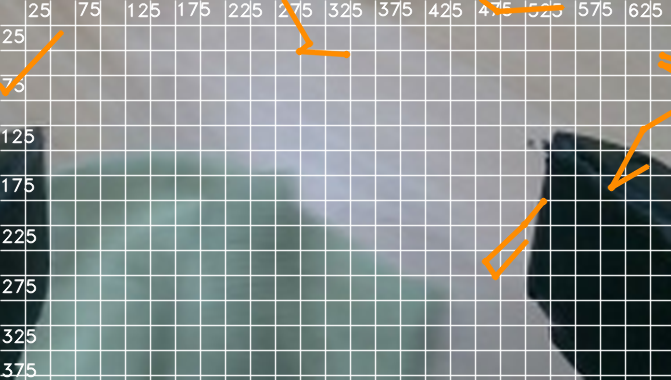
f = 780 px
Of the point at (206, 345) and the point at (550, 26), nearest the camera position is the point at (206, 345).
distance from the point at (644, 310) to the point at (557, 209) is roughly 0.018 m
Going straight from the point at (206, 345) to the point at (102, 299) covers 0.025 m.
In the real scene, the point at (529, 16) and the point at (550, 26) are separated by 0.006 m, point to point.
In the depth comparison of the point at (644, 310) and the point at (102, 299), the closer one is the point at (644, 310).
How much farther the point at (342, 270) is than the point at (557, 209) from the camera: 0.075 m.
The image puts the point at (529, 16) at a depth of 0.219 m.
